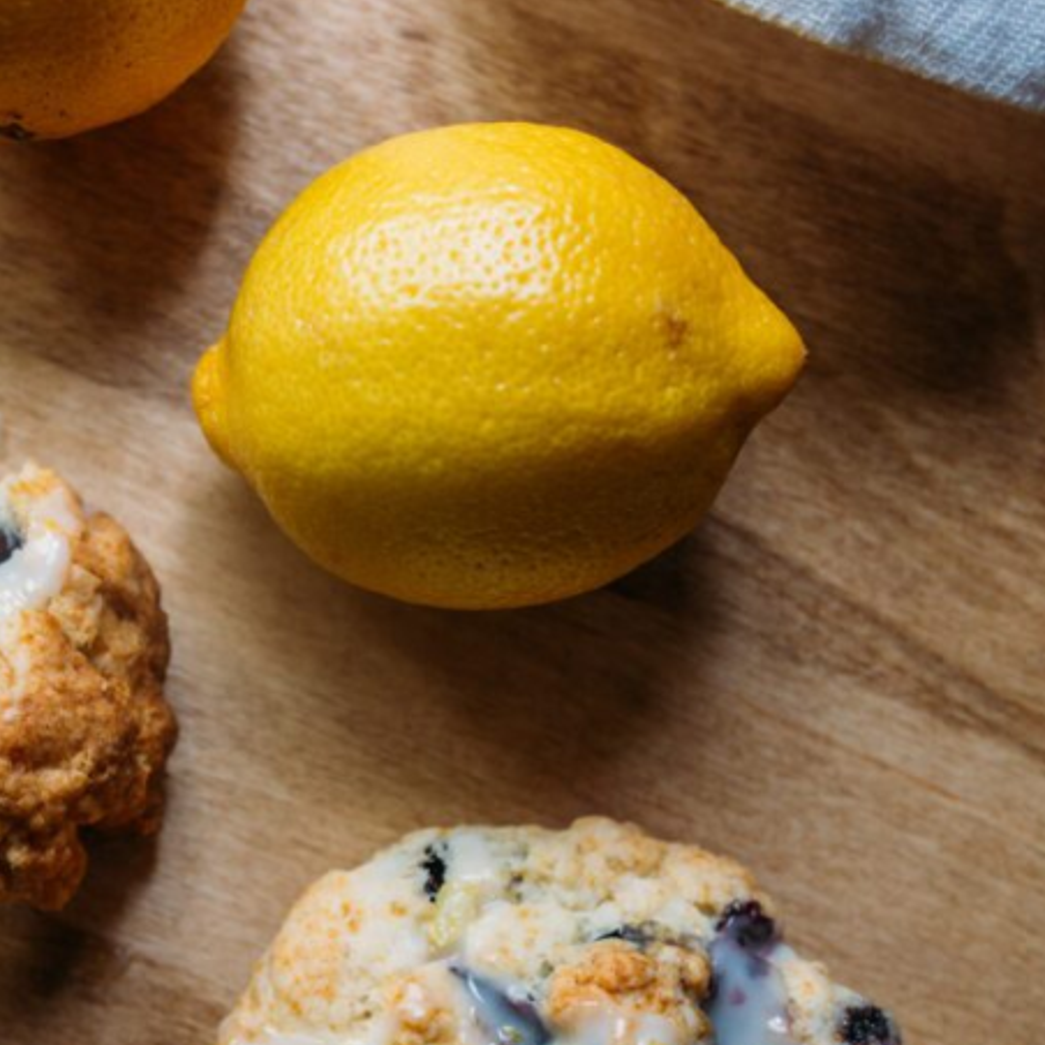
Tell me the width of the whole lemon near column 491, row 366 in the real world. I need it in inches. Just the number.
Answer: 2.5
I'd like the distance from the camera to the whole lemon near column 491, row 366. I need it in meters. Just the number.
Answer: 0.380
